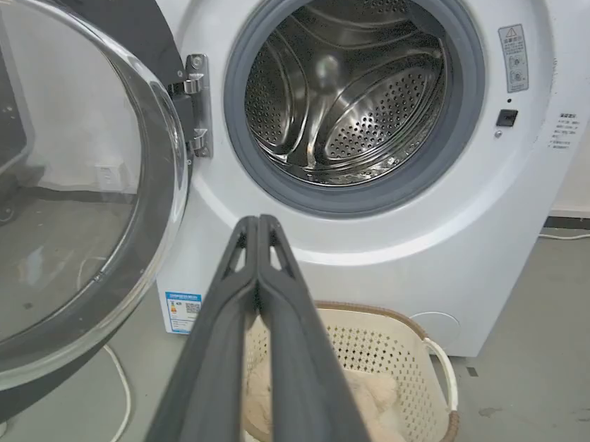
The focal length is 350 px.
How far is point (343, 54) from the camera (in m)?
0.759
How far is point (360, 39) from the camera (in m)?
0.735
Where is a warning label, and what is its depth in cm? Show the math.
Location: (512, 32)
Edges: (510, 26), (520, 90)
Apparent size = sqrt((520 - 510)**2 + (90 - 26)**2) = 65 px
Real size ~ 7.8 cm
Depth = focal length * real size / apparent size = 350 * 7.8 / 65 = 42.0 cm
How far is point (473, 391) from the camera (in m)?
0.618
